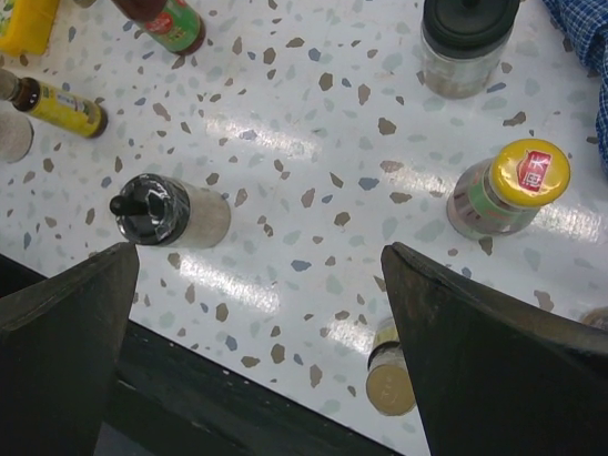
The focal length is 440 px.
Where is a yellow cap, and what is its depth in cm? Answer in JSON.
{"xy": [530, 172], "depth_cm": 20.3}
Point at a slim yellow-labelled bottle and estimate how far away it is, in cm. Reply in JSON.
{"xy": [44, 101], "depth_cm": 44.4}
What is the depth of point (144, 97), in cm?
51.8
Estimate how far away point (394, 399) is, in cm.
24.6
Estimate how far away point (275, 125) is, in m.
0.457
